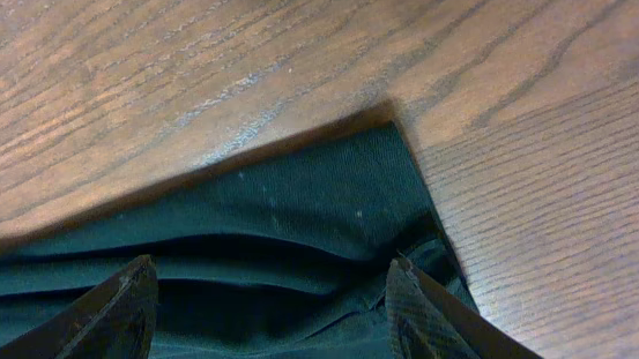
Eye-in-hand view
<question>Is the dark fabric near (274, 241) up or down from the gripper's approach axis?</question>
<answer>down</answer>
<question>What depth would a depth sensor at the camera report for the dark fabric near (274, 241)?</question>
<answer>~0.203 m</answer>
